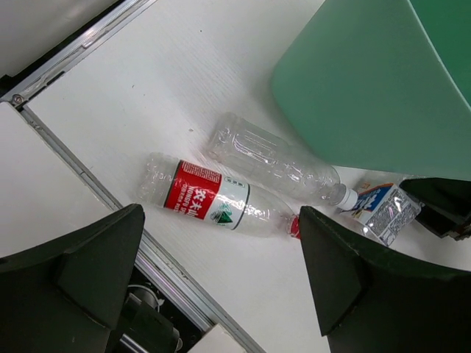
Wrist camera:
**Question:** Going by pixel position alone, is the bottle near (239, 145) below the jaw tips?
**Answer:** No.

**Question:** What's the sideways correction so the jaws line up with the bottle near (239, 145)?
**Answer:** 0.6 inches to the right to line up with the bottle near (239, 145).

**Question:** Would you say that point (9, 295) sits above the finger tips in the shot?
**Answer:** No.

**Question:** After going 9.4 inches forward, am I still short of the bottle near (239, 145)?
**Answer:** No.

